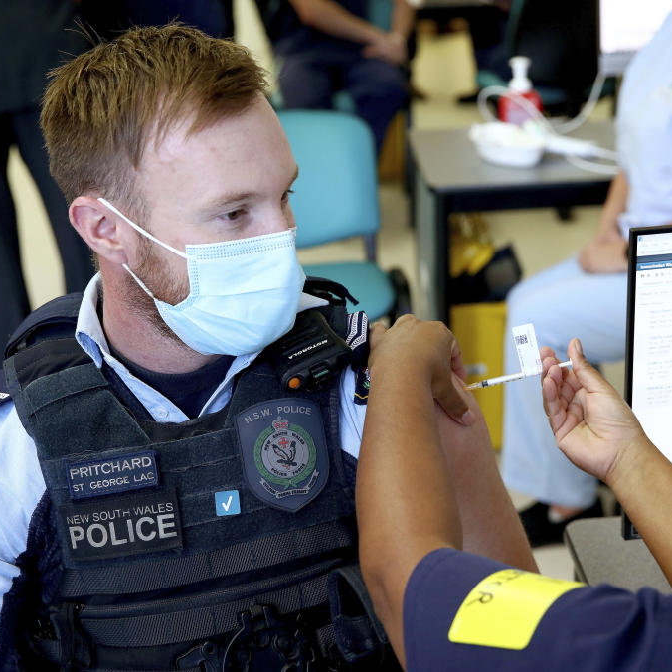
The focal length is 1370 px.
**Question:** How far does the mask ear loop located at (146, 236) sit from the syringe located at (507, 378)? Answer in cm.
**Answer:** 30.9

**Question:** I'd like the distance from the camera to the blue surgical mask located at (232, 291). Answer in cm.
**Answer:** 109.5

